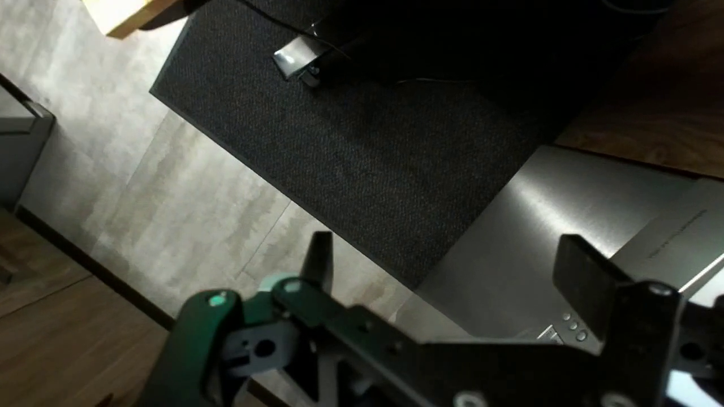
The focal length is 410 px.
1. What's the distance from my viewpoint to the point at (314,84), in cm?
around 116.2 cm
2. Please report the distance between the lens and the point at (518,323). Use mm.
around 540 mm
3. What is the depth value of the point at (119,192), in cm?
around 136.4 cm
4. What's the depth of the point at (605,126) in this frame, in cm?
around 78.4 cm
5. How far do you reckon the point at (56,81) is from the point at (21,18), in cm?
around 21.0 cm
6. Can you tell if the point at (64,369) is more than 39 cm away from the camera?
yes
